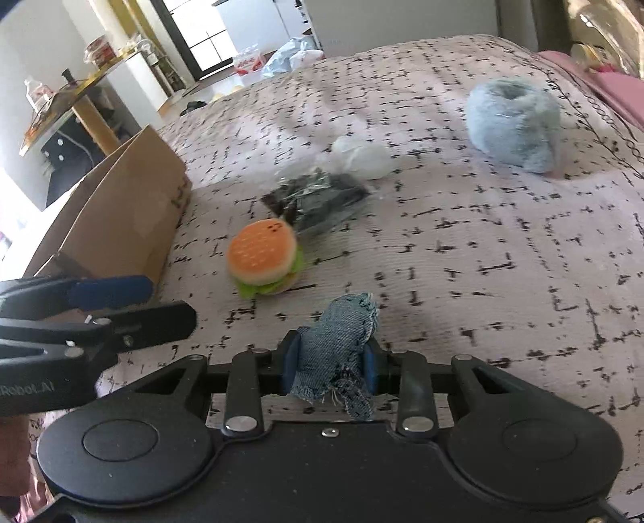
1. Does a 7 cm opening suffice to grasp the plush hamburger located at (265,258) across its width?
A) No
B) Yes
B) Yes
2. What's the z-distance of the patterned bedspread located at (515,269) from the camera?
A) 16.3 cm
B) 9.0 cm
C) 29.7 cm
A) 16.3 cm
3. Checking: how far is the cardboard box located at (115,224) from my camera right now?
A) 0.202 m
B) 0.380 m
A) 0.202 m
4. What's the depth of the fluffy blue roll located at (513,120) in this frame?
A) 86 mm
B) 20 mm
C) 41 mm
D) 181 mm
D) 181 mm
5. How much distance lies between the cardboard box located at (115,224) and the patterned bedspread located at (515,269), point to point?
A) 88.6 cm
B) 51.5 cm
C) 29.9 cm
C) 29.9 cm
